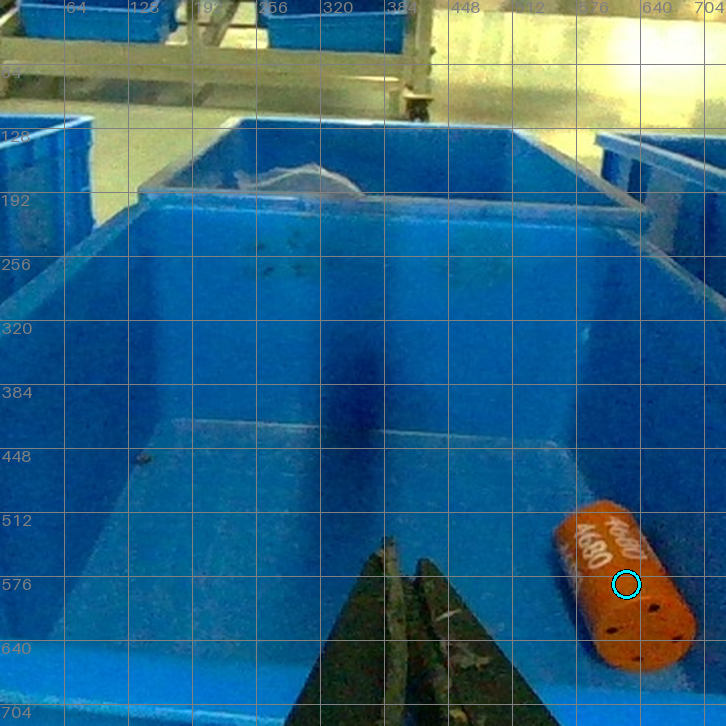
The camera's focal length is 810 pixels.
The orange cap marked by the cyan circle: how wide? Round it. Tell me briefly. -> Around 4 cm, I'd say.
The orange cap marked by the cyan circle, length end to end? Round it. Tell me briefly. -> Approximately 8 cm.
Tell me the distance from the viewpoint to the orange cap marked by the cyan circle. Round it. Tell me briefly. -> Around 36 cm.
